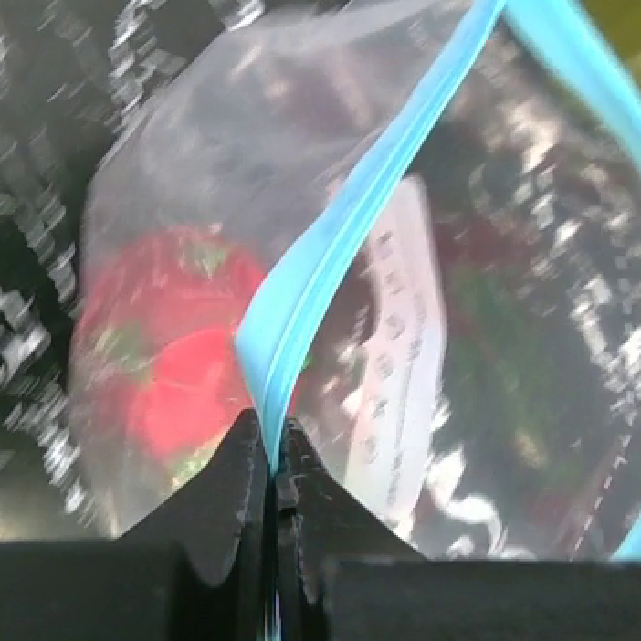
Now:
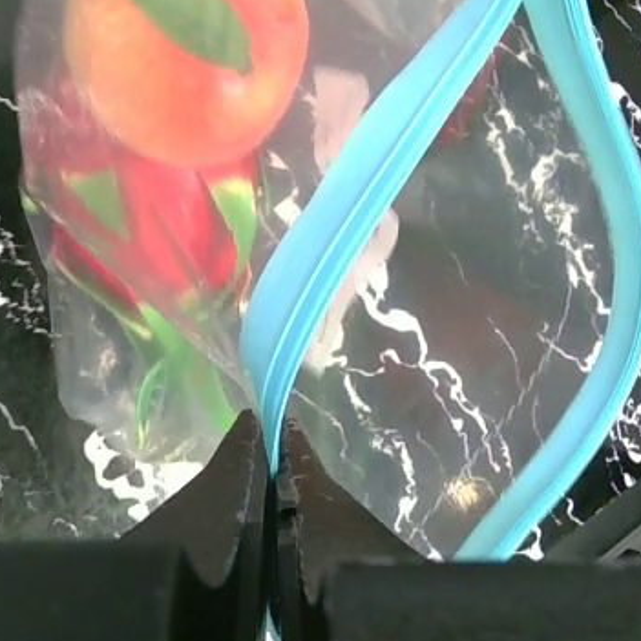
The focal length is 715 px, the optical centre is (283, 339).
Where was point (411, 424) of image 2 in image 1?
hidden
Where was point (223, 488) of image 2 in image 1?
on the gripper
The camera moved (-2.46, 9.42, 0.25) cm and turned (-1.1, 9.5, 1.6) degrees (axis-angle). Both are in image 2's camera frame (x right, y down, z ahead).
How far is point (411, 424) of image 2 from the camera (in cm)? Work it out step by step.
Same point in image 1: hidden, so can't triangulate
Depth ~ 42.4 cm
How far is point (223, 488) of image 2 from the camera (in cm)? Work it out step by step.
Same point in image 1: it moves with the camera, so can't triangulate
Depth ~ 10.3 cm
